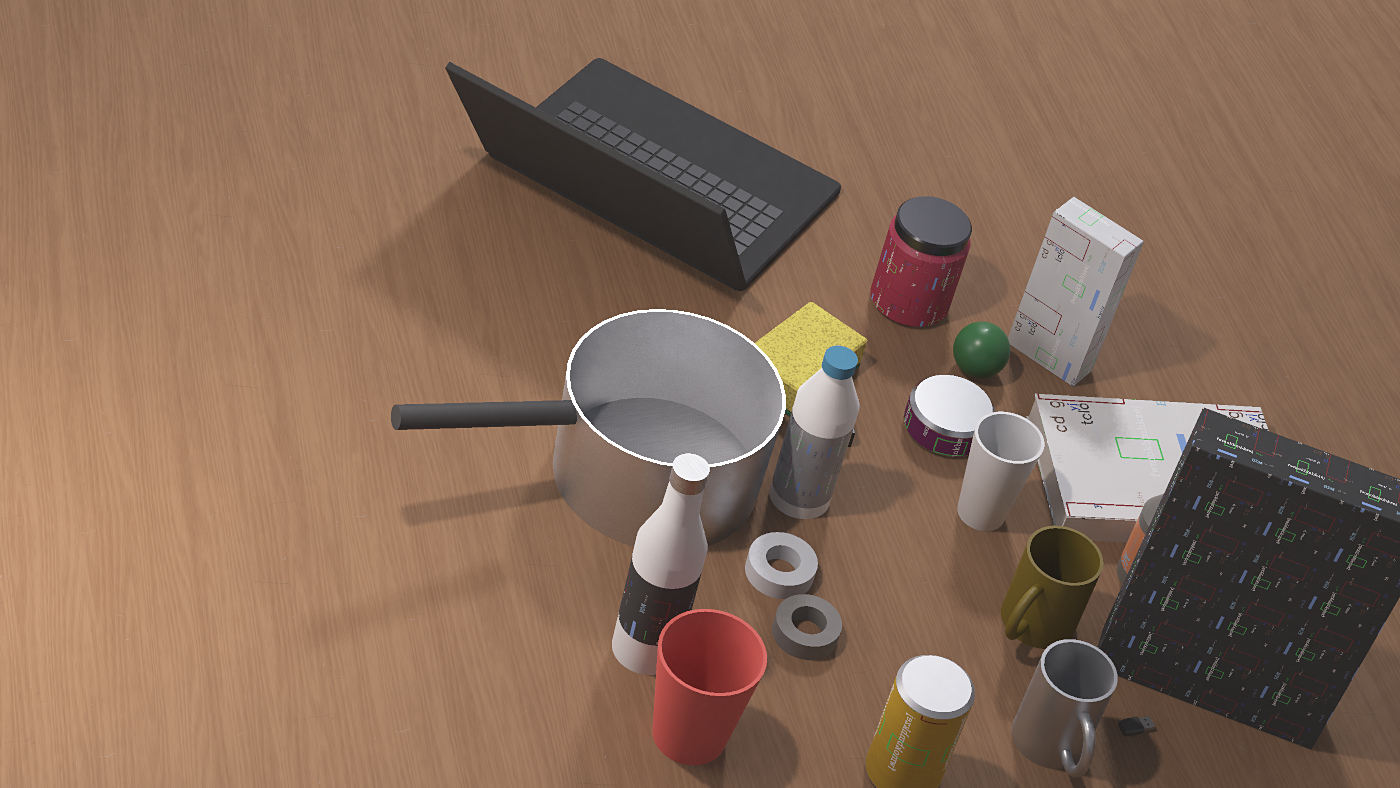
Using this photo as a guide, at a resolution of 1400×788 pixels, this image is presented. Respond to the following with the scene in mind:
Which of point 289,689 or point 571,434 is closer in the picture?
point 289,689

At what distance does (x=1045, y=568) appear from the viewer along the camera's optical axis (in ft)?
7.30

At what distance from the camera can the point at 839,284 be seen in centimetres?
250.6

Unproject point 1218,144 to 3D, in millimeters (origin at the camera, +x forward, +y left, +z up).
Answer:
(2793, -593, 285)

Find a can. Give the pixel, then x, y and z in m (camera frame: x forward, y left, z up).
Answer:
[920, 724], at (1.978, -0.179, -0.268)

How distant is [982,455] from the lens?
87.62 inches

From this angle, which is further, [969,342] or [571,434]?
[969,342]

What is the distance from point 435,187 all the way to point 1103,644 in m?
0.83

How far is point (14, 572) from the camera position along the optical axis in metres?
2.06

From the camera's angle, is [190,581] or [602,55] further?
[602,55]

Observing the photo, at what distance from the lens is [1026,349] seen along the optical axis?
2.47 metres

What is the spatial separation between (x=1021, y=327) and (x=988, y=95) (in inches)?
16.52

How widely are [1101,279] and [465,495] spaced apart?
0.65 meters

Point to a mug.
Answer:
(1065, 706)

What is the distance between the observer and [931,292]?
244.0 cm

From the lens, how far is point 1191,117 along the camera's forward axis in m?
2.82

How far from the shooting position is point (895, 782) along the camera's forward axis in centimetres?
203.4

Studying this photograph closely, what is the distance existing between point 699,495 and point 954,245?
0.55 metres

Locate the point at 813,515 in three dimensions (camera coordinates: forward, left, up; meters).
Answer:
(2.263, -0.105, -0.113)
